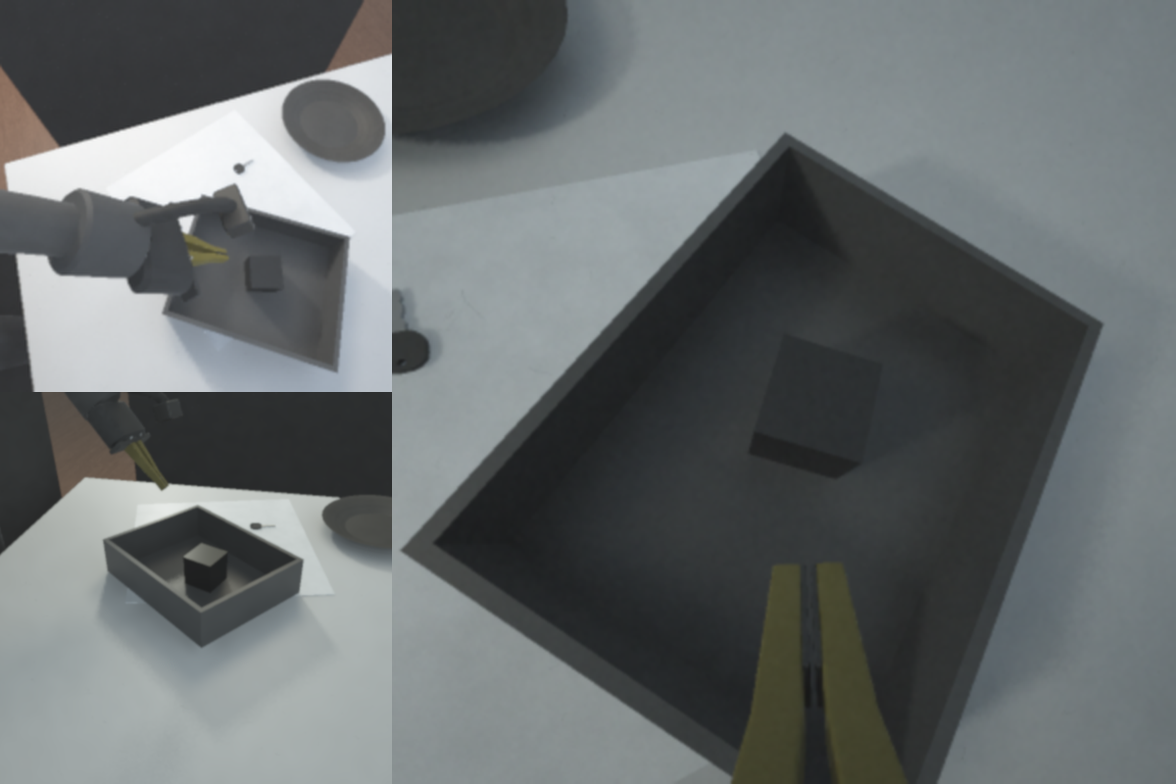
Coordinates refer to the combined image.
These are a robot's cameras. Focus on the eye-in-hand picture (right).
the key forward separation from the gripper tips along the gripper's pointing direction (m) = 0.151
the key left/right of gripper = left
the plate L/R of the fingertips = left
